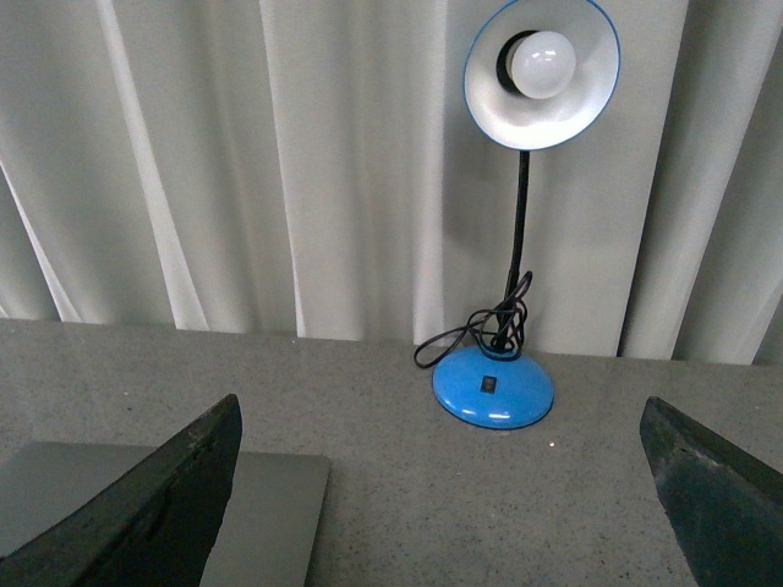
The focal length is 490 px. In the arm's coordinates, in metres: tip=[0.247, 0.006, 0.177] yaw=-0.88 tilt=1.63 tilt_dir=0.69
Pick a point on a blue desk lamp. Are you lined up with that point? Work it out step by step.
Blue desk lamp: at (542, 66)
Spot straight below the gripper: below the picture
Error right in the picture ≈ 0.106 m
Error up in the picture ≈ 0.325 m
Picture right, in the arm's axes = (cos(yaw), sin(yaw)) = (cos(-0.88), sin(-0.88)) = (0.637, -0.771)
Picture up, in the arm's axes = (-sin(yaw), cos(yaw)) = (0.771, 0.637)
Move = error right × picture right + error up × picture up = 0.106 × (0.637, -0.771) + 0.325 × (0.771, 0.637) = (0.318, 0.125) m
Goal = tip + move = (0.247, 0.006) + (0.318, 0.125) = (0.565, 0.131) m
Distance to move = √(0.318² + 0.125²) = 0.342 m
Lined up (within 0.02 m)? 0.342 ≥ 0.02, so no
